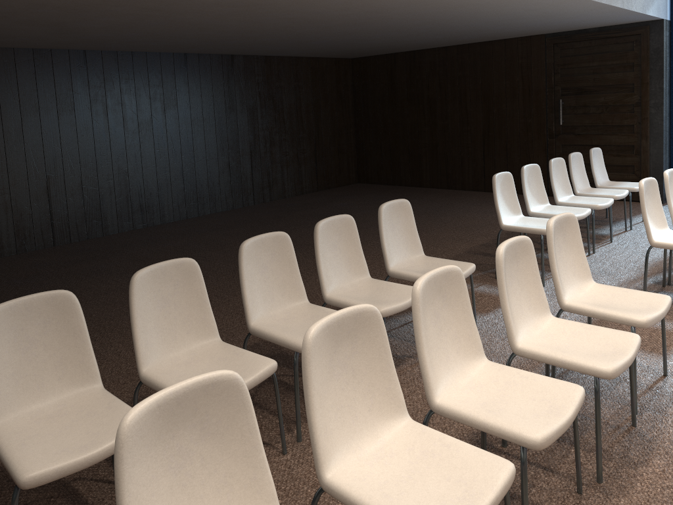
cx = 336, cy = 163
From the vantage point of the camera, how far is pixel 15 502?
72.3 inches

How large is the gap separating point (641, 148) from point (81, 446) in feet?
25.9

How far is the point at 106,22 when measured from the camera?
5.39 m

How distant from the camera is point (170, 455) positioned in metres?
1.45

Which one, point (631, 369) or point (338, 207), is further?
point (338, 207)

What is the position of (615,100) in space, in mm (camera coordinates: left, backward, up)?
(-3908, -8068, 885)

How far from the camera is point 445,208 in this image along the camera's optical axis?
8.36m

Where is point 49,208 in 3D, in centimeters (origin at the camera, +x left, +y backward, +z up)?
(359, -721, -57)

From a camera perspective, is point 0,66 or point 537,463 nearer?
point 537,463

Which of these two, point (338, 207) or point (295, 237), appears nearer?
point (295, 237)

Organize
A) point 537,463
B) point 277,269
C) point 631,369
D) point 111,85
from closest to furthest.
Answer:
1. point 537,463
2. point 631,369
3. point 277,269
4. point 111,85

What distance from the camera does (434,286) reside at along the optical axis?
7.58 ft

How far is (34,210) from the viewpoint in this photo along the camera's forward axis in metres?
7.07

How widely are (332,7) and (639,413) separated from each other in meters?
3.89

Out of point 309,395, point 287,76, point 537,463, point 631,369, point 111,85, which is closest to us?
point 309,395

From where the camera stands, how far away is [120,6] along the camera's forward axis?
15.3 feet

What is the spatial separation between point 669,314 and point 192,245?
195 inches

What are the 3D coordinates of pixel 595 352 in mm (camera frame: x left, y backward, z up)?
(-1121, -2490, -818)

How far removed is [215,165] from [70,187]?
2227mm

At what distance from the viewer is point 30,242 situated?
7048 mm

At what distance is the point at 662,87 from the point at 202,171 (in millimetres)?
6576

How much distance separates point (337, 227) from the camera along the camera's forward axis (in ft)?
11.7

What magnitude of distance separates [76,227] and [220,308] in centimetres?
373
